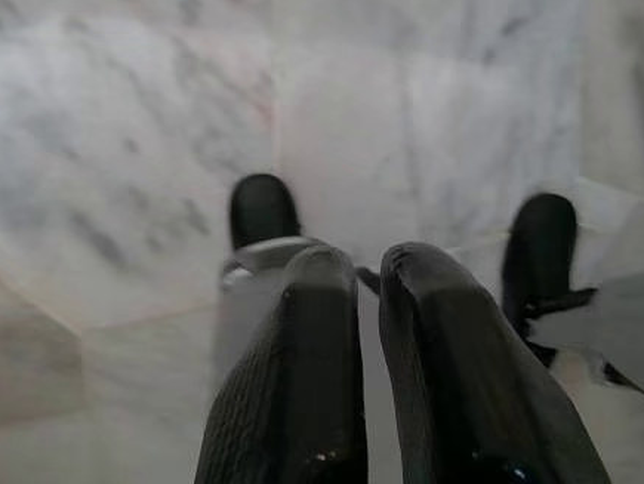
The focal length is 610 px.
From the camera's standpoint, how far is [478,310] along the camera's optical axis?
0.073 meters

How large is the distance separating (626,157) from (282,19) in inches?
15.75

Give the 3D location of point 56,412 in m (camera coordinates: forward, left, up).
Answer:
(0.642, 0.283, -0.182)

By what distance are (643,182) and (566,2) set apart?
0.213 metres

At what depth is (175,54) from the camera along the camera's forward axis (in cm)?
60.2

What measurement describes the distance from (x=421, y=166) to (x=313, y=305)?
1.889 ft

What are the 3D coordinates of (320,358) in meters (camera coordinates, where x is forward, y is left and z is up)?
(0.067, 0.000, -0.013)

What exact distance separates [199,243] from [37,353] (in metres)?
0.205

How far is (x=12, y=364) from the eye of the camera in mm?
631

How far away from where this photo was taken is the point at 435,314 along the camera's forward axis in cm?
7.3

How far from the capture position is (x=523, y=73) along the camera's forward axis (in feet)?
2.069

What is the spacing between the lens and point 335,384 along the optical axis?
64 millimetres

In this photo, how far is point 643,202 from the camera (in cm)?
65.8

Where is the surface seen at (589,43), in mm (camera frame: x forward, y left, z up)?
(631, -286, 211)

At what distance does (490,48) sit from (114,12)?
0.388 meters

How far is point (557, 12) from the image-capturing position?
2.049ft

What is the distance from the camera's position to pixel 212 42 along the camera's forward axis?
60.3 cm

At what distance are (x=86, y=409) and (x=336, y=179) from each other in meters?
0.362
